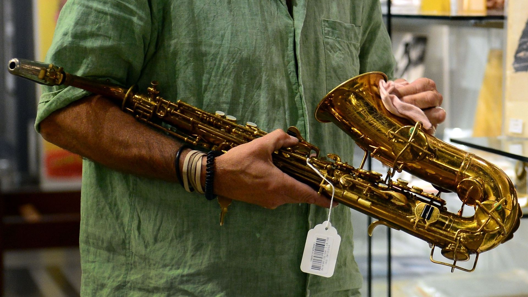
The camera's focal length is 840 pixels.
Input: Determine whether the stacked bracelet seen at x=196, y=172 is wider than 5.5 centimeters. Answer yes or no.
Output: Yes
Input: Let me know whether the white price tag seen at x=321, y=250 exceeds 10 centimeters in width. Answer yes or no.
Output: No
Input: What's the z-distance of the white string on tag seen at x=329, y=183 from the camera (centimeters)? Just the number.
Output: 108.3
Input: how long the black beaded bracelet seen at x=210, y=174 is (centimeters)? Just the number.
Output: 6.2
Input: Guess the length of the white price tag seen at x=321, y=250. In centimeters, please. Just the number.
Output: 7.3
